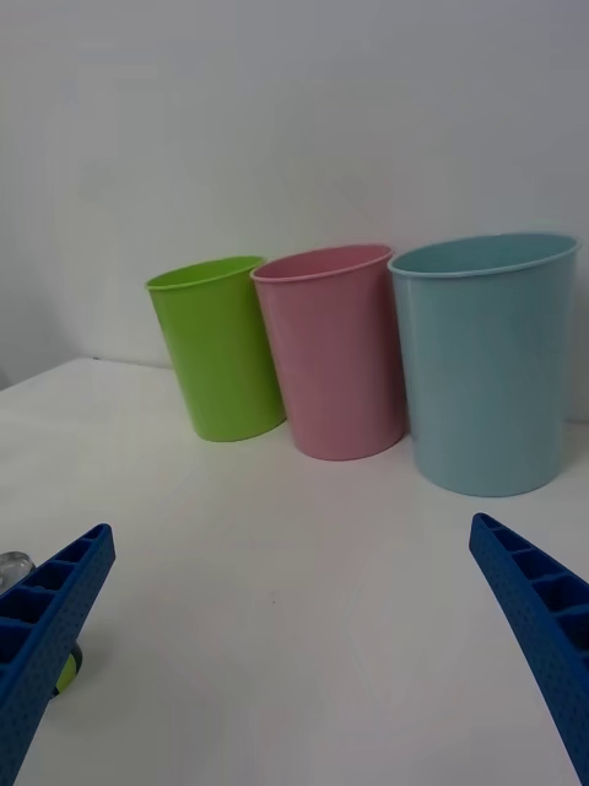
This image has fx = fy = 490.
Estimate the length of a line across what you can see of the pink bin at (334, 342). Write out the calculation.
Actual size ≈ 26.7 cm
Opposite edges: (320, 249), (339, 460)
Apparent size = √((339 - 320)² + (460 - 249)²) = 212 px
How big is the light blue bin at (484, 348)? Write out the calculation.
Actual size ≈ 26.7 cm
Opposite edges: (484, 236), (484, 495)
Apparent size = 495 - 236 = 259 px
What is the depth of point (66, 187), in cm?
92.2
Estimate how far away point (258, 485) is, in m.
0.557
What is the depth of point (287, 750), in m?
0.292
